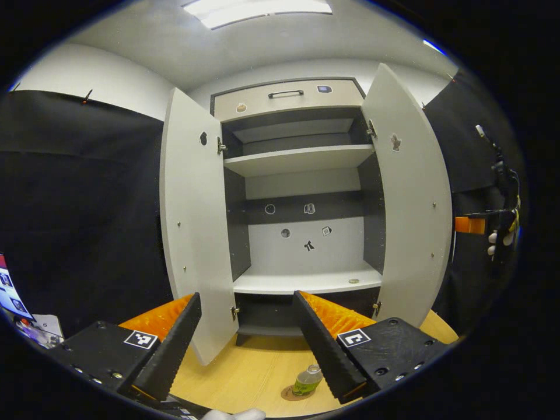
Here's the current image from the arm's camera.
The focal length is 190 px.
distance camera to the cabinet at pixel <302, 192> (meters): 0.743
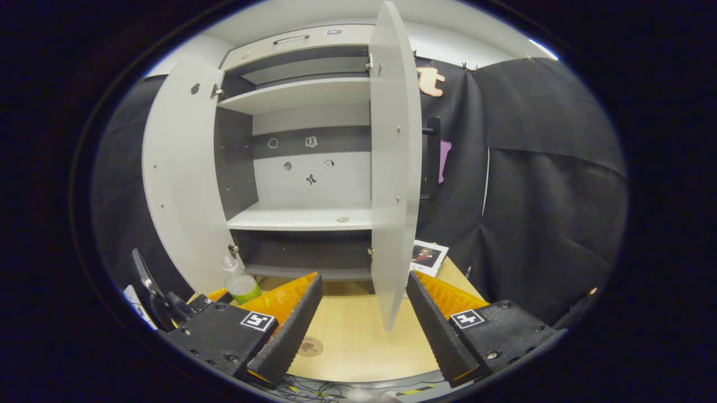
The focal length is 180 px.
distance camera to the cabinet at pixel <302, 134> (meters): 0.643
